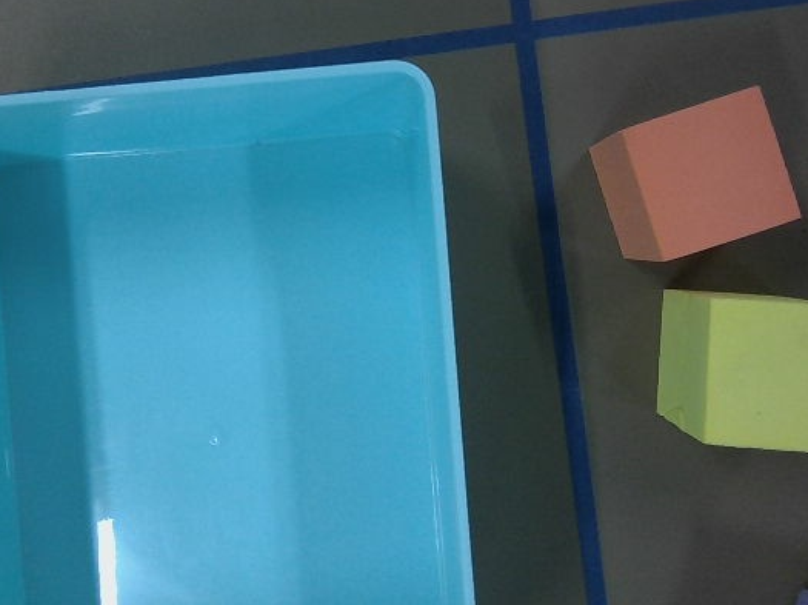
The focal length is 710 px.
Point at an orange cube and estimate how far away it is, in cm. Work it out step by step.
Pixel: (694, 179)
Edges: (672, 114), (715, 246)
Apparent size = √((715 − 672)² + (246 − 114)²) = 139 px
Physical size ≈ 6.0 cm
Distance = focal length × physical size / apparent size = 710 × 6.0 / 139 = 30.6 cm
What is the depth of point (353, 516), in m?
0.367
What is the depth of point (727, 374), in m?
0.309
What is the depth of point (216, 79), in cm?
27.1
